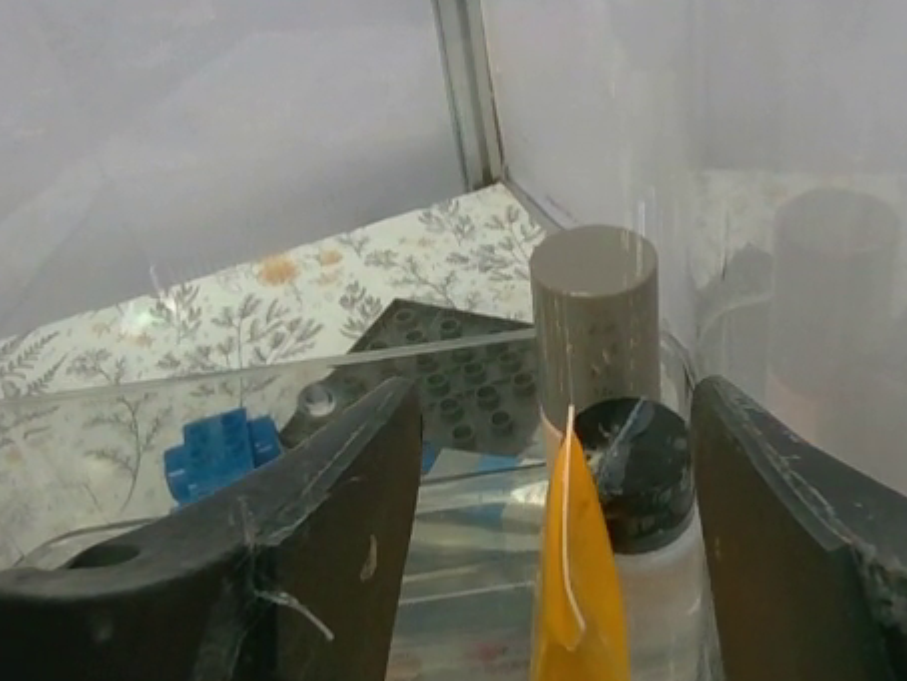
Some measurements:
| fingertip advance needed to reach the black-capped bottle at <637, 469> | 8 millimeters |
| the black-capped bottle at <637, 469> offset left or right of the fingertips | 18 millimeters right |
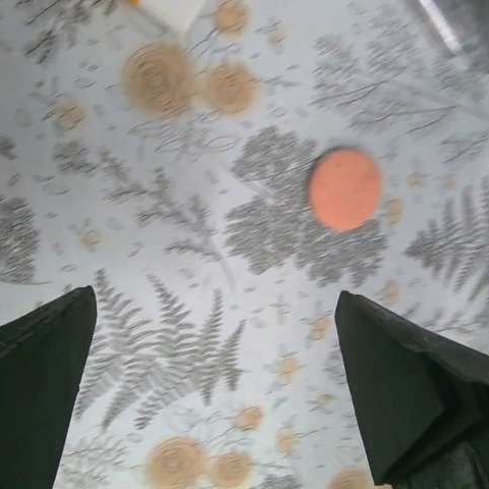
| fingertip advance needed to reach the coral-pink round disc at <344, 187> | 129 millimeters |
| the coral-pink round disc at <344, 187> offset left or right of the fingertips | 81 millimeters right |
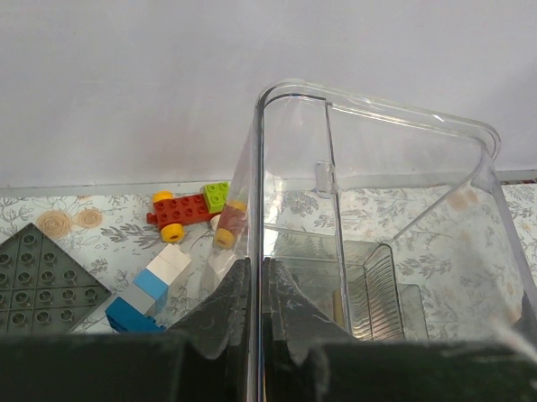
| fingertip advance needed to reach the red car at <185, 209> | 240 millimeters |
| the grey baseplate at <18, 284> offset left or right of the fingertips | 266 millimeters left |
